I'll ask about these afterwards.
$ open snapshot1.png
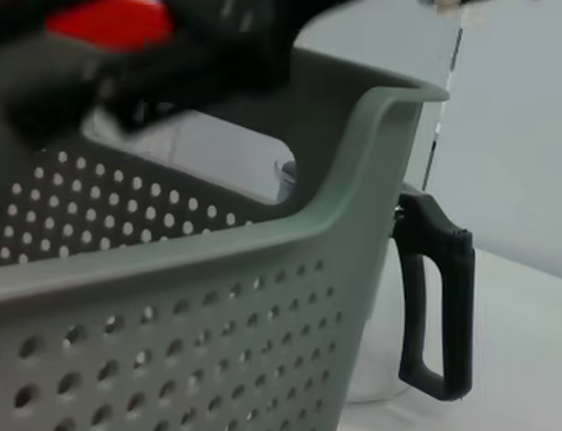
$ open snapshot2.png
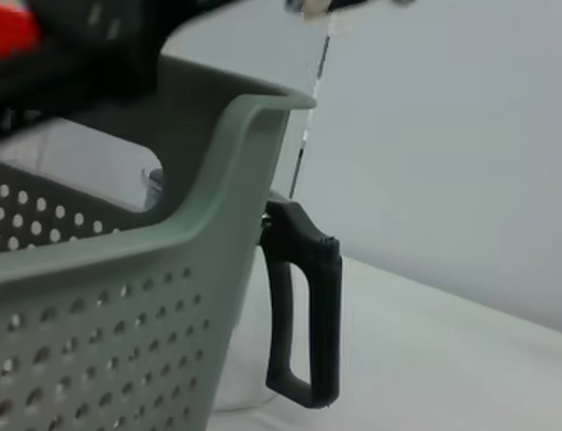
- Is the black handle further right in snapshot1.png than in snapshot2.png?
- Yes.
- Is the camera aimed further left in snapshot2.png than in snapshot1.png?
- No.
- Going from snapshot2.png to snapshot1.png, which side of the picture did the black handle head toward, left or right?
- Right.
